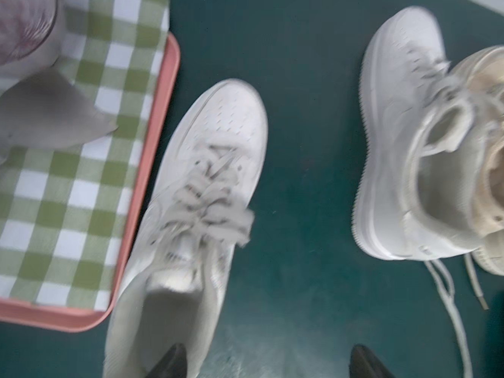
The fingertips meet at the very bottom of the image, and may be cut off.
In the gripper's camera frame: up or down to point at the pink tray at pixel x=161, y=116?
It's up.
how much left or right till im lined up with the pink tray at pixel x=161, y=116
A rough figure will do.
11 cm to the left to line up with the pink tray at pixel x=161, y=116.
